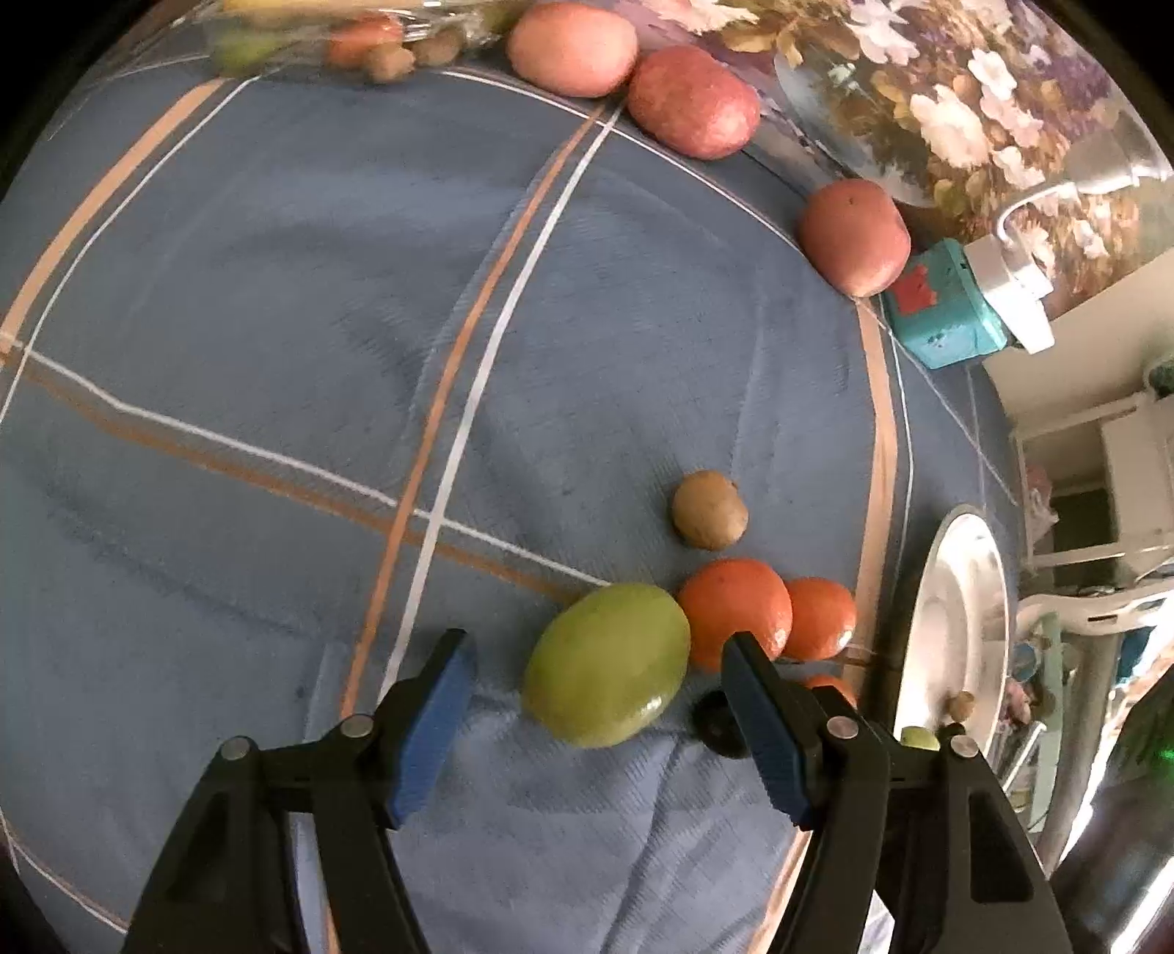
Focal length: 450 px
Zoomed in at the bottom of this image and scrolling up, which of the brown fruit at pixel column 711, row 518 or the green mango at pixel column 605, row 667 comes into view first? Answer: The green mango
Working up from the photo's lower edge, would the green mango be met sooner than the brown fruit at pixel column 711, row 518? Answer: Yes
If the teal box at pixel column 935, row 310 were pushed a little toward the right edge of the frame, would it get farther from the centre? Answer: Yes
If the wrist turned the camera toward the teal box at pixel column 935, row 310, would it be turning right or left? Answer: Right
